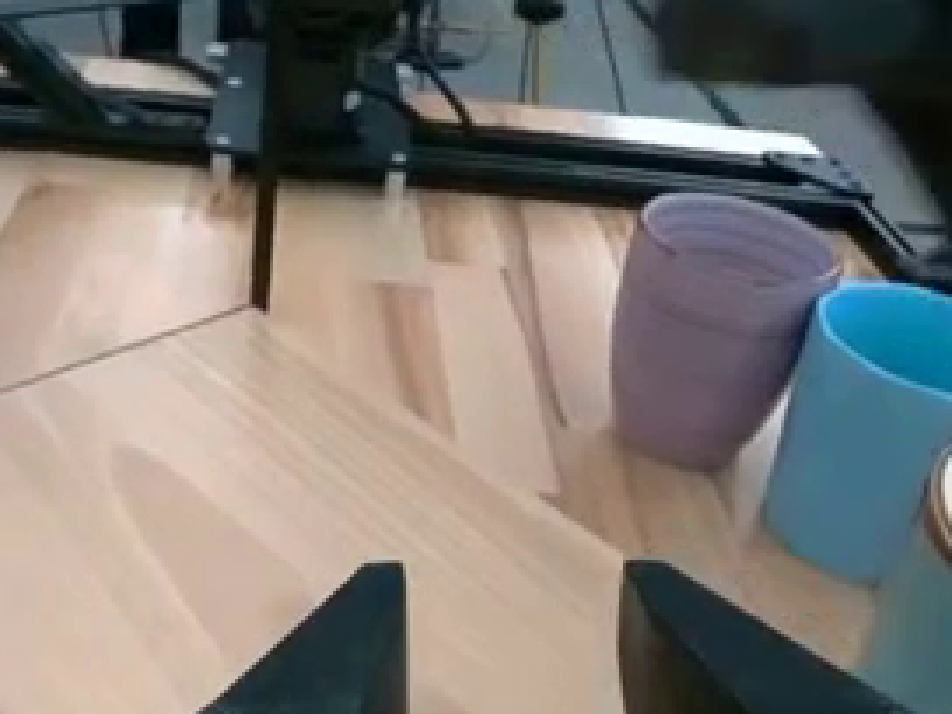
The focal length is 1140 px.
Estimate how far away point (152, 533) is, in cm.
36.1
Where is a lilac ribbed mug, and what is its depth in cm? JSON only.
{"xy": [726, 274], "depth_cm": 45.4}
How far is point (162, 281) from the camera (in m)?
0.59
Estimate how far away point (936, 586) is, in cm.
21.8
